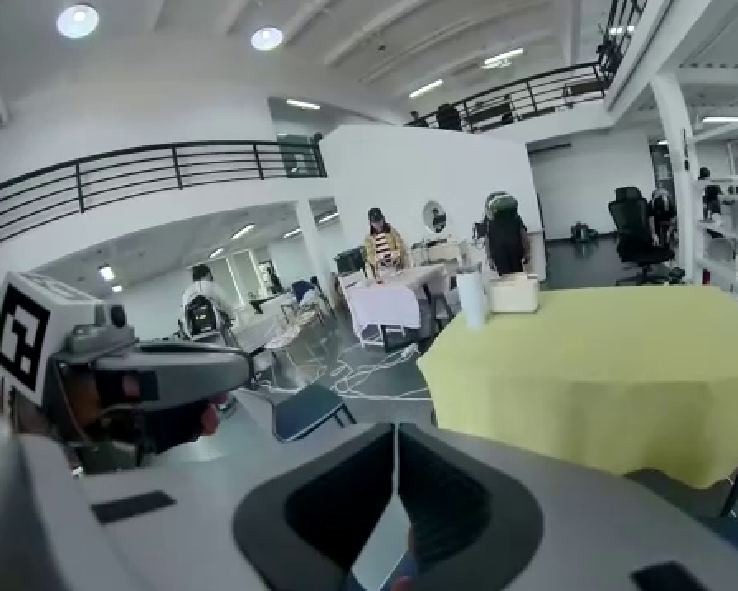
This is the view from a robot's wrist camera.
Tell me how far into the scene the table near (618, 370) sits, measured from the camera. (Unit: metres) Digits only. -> 0.433
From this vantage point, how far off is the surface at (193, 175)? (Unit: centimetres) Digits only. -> 372.1
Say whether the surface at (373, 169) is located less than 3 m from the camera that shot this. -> nope
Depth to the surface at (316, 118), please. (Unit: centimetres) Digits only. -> 688.5
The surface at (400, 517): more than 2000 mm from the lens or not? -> nope
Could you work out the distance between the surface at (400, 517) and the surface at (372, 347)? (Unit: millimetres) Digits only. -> 2028
